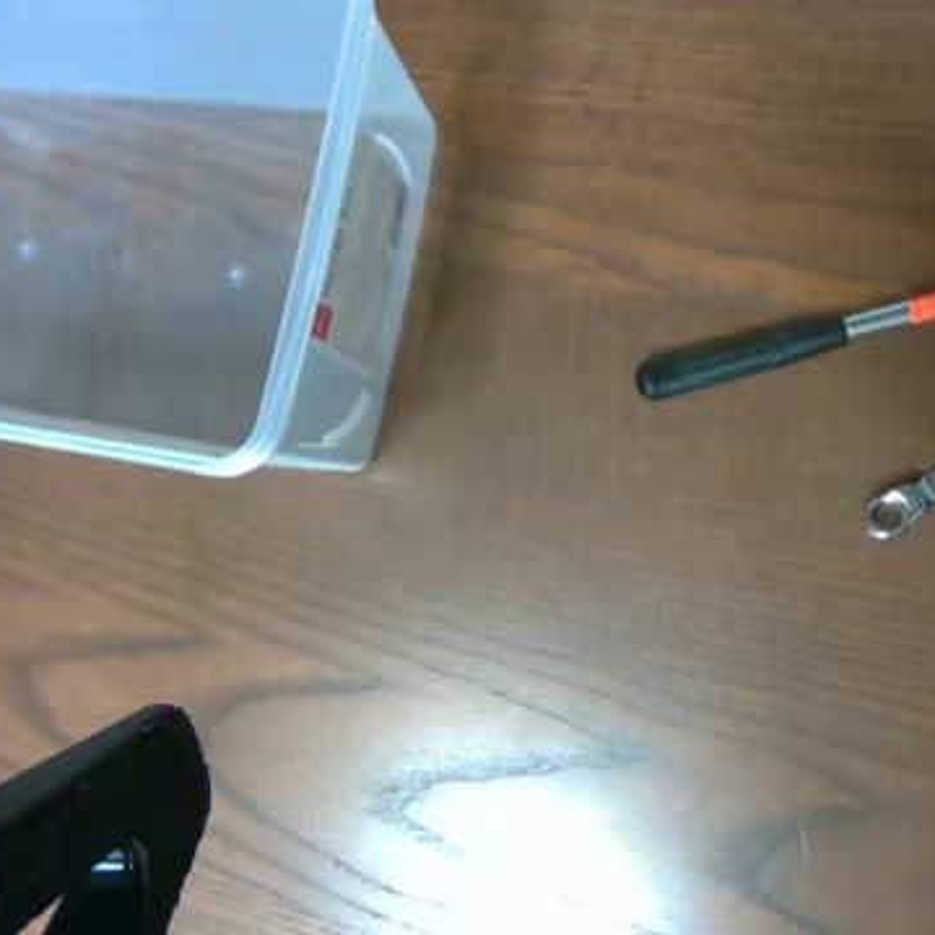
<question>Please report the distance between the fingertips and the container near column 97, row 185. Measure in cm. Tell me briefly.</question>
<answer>42.9 cm in a straight line.</answer>
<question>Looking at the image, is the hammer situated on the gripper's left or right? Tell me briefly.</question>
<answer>I'd say right.</answer>
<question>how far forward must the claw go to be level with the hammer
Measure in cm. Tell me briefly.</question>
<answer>Approx. 24.8 cm.</answer>
